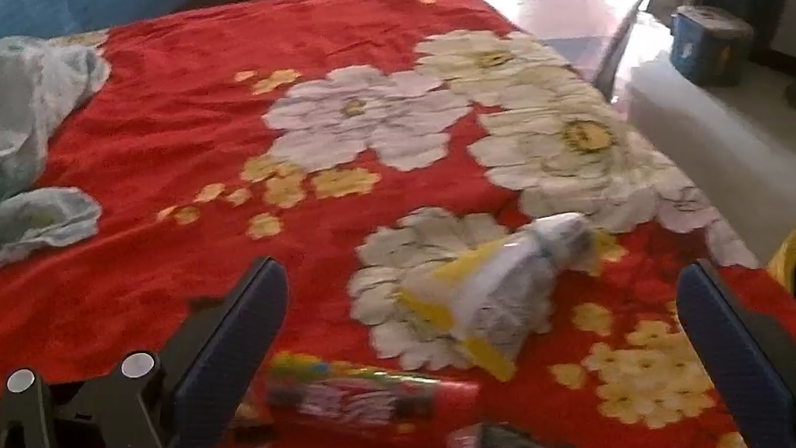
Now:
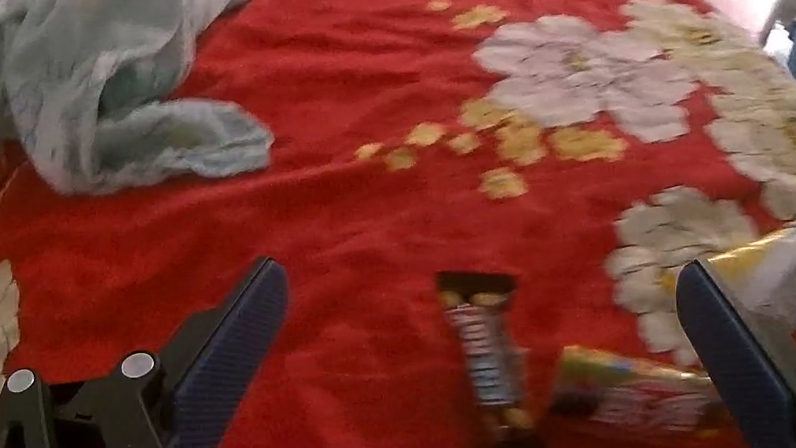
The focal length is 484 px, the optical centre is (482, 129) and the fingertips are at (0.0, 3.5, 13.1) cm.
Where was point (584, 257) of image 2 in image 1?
[326, 280]
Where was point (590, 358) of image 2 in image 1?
[297, 361]
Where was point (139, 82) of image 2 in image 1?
[8, 177]
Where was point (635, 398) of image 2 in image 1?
[329, 393]
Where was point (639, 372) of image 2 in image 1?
[336, 372]
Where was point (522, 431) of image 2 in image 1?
[246, 421]
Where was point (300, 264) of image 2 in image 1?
[112, 306]
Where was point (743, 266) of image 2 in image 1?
[461, 275]
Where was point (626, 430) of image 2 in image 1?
[333, 422]
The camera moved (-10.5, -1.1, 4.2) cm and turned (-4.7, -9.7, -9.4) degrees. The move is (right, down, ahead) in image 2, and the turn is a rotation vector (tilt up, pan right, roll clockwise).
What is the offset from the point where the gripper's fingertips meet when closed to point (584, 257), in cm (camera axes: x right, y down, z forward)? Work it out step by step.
In image 1: (326, 280)
Lens distortion: too large to triangulate
Depth ≈ 22.7 cm
Right of the camera ≈ 5.0 cm
Down from the camera ≈ 6.2 cm
From the fingertips = (right, down, depth) − fingertips = (5.0, 6.2, 22.7) − (0.0, 3.5, 13.1) = (5.0, 2.7, 9.6) cm
Between the fingers? no
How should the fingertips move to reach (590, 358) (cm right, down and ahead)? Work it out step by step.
In image 1: (297, 361)
Lens distortion: too large to triangulate
Depth ≈ 16.3 cm
Right of the camera ≈ 4.0 cm
Down from the camera ≈ 8.5 cm
From the fingertips = (right, down, depth) − fingertips = (4.0, 8.5, 16.3) − (0.0, 3.5, 13.1) = (4.0, 5.0, 3.2) cm
Between the fingers? no
